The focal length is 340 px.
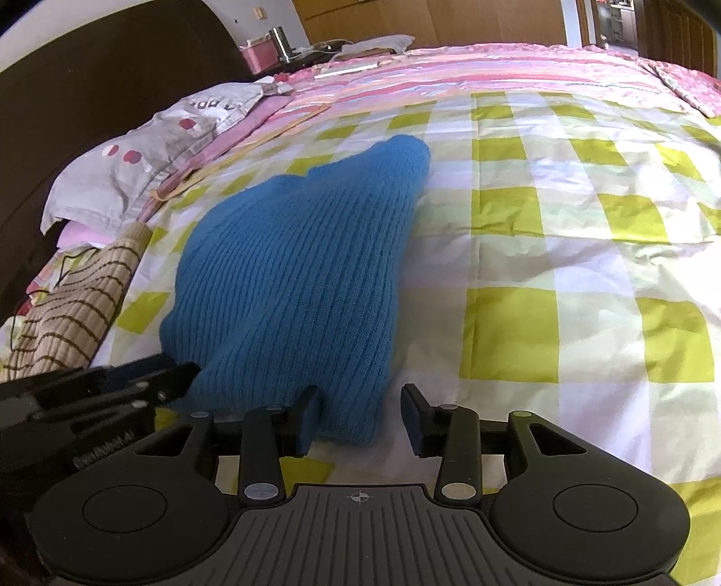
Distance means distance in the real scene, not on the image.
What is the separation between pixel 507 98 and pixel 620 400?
457mm

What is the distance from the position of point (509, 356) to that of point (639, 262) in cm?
12.6

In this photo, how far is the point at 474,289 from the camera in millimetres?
196

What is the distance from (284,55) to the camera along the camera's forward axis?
1195 millimetres

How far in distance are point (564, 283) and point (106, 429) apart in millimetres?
249

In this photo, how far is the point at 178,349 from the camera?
192 millimetres

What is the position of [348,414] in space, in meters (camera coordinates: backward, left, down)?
(-0.139, 0.005, 0.043)

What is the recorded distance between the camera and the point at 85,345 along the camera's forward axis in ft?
0.929

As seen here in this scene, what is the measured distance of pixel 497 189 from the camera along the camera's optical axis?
0.253m

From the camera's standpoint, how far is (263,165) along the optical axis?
436 mm

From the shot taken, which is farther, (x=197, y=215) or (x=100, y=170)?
(x=100, y=170)

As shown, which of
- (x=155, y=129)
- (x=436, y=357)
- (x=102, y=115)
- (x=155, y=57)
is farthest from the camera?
(x=155, y=57)

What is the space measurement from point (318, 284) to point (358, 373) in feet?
0.172

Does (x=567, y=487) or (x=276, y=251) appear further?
(x=276, y=251)

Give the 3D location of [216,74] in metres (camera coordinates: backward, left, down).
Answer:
(-1.011, 0.578, -0.955)

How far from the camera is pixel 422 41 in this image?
159.3 centimetres

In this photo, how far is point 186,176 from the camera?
1.847ft

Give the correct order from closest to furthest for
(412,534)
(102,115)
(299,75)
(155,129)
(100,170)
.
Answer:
1. (412,534)
2. (100,170)
3. (155,129)
4. (102,115)
5. (299,75)

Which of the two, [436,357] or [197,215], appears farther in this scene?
[197,215]

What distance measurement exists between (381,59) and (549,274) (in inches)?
43.96

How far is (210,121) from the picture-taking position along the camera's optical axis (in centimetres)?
62.6

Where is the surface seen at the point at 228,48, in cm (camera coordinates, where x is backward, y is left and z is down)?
(-102.6, 56.7, -112.3)

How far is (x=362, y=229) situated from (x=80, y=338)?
333mm
